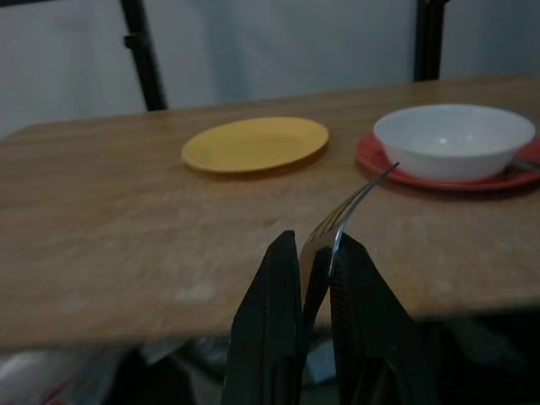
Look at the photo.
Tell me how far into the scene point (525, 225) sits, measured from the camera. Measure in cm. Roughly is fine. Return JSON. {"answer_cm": 27}
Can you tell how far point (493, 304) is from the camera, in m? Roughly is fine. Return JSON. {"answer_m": 0.22}
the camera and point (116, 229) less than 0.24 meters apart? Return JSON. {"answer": false}
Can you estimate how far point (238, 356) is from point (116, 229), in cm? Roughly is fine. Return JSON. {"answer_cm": 31}
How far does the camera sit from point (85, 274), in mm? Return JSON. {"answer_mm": 281}
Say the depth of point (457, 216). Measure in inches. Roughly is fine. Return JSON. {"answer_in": 12}
